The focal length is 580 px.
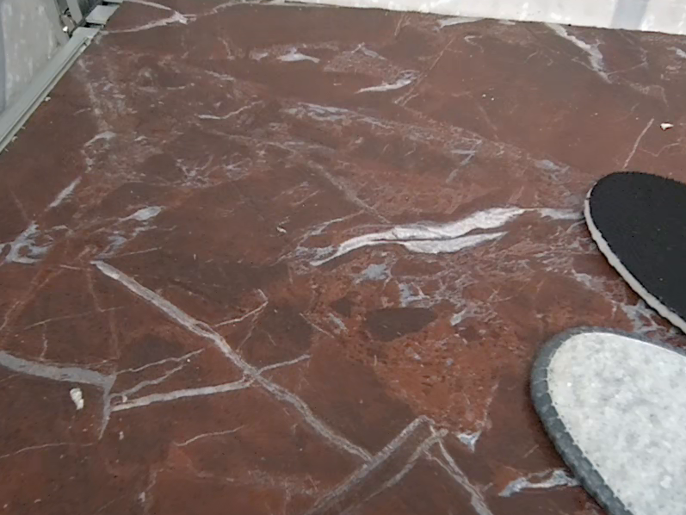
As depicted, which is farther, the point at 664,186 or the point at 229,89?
the point at 229,89

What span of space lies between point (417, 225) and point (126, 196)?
13.5cm

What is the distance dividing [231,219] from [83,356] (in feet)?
0.279

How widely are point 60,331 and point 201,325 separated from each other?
54mm

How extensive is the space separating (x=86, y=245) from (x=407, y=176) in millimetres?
149

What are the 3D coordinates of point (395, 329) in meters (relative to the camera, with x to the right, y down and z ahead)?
(0.020, 0.027, 0.222)

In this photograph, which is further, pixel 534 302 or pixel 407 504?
pixel 534 302

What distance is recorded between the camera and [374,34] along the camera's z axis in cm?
36.8

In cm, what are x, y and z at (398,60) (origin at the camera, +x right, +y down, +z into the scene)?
(3.2, -10.5, 34.9)

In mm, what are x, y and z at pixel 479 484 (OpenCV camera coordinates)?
(44, 69, 183)

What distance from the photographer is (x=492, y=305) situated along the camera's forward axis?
0.759 ft

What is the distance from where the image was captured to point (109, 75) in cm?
33.5

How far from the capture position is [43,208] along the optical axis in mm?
262

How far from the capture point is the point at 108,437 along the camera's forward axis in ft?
0.622

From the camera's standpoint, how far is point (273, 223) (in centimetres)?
25.9

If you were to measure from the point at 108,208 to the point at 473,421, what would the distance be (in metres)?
0.181

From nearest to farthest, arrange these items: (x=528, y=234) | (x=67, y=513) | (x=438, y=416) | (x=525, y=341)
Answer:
1. (x=67, y=513)
2. (x=438, y=416)
3. (x=525, y=341)
4. (x=528, y=234)

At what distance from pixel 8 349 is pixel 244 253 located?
9.7cm

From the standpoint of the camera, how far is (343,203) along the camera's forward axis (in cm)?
26.9

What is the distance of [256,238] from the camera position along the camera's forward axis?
25.2 cm

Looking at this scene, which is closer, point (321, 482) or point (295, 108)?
point (321, 482)

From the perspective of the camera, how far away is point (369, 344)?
21.7cm

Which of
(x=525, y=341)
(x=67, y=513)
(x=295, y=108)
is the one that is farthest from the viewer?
(x=295, y=108)
